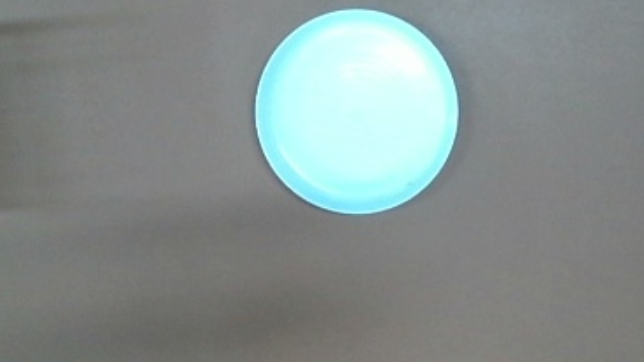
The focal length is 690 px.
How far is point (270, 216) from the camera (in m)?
0.653
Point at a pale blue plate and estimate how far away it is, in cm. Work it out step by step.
Pixel: (357, 112)
Endpoints: (284, 39), (429, 184)
Span in pixels = sqrt((429 - 284)**2 + (184 - 39)**2) = 205 px
Real span ~ 18.6 cm
Depth = focal length * real span / span in pixels = 690 * 18.6 / 205 = 62.6 cm
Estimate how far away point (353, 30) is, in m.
0.617
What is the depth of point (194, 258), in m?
0.658
